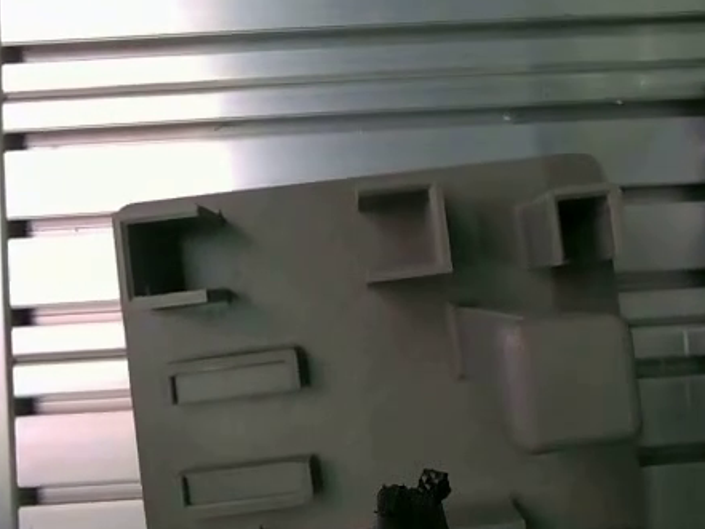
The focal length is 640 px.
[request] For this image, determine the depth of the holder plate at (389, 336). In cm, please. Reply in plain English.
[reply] The distance from the camera to the holder plate at (389, 336) is 27.6 cm.
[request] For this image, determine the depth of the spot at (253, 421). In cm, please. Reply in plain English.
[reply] The distance from the camera to the spot at (253, 421) is 27.6 cm.
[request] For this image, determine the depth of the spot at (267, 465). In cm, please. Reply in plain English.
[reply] The distance from the camera to the spot at (267, 465) is 26.7 cm.
